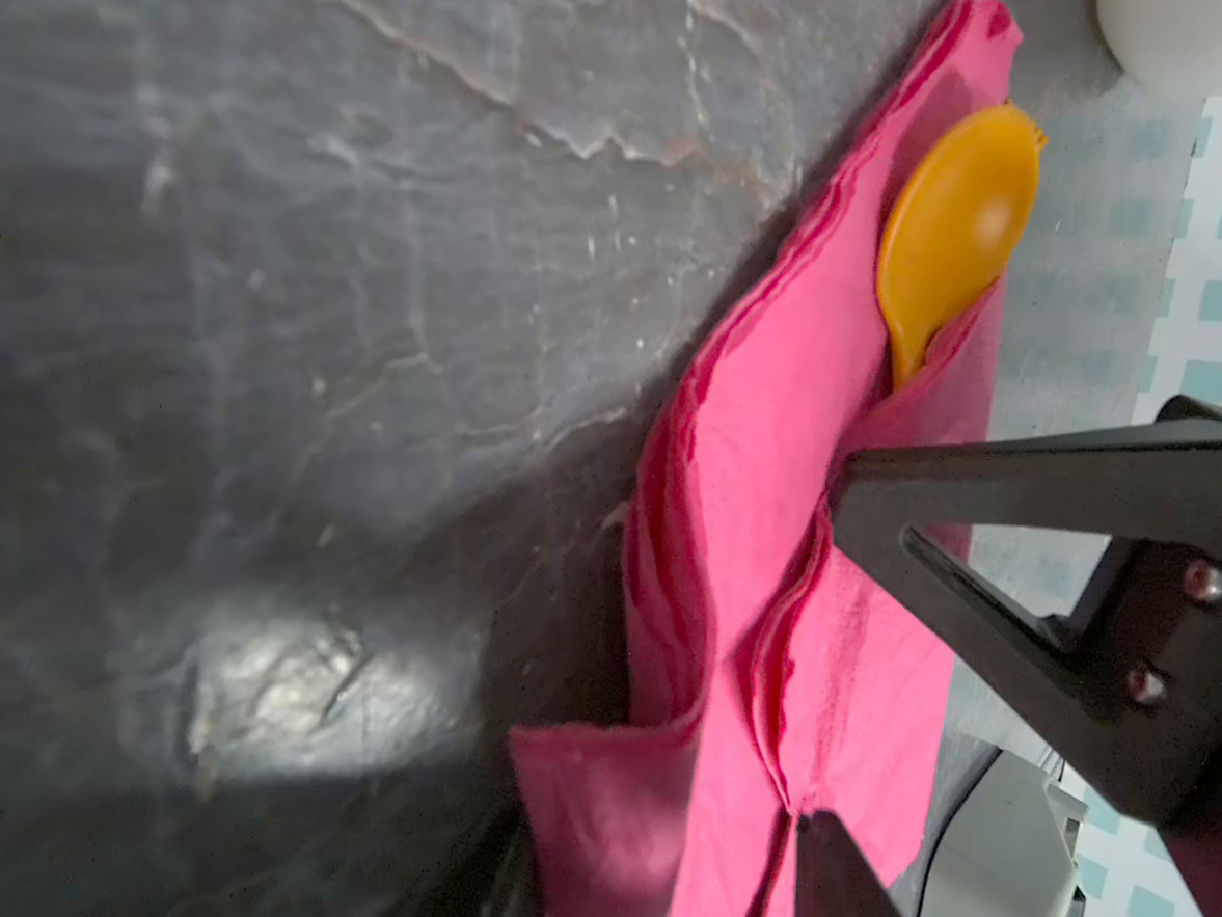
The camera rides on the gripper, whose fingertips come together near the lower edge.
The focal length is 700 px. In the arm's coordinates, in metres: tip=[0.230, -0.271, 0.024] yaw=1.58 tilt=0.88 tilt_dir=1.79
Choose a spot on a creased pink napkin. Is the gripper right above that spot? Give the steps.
Creased pink napkin: pixel (788, 677)
Going straight down, the gripper lands at: (644, 850)
Gap right in the picture ≈ 0.045 m
Gap up in the picture ≈ 0.001 m
Picture right, in the arm's axes = (cos(yaw), sin(yaw)) = (cos(1.58), sin(1.58)) = (-0.009, 1.000)
Picture up, in the arm's axes = (-sin(yaw), cos(yaw)) = (-1.000, -0.009)
Move = gap right · picture right + gap up · picture up = 0.045 · (-0.009, 1.000) + 0.001 · (-1.000, -0.009) = (-0.001, 0.045) m
New position = tip + move = (0.230, -0.271) + (-0.001, 0.045) = (0.229, -0.226) m
Length of the move = √((-0.001)² + 0.045²) = 0.045 m
Lined up (within 0.02 m)? 0.045 ≥ 0.02, so no
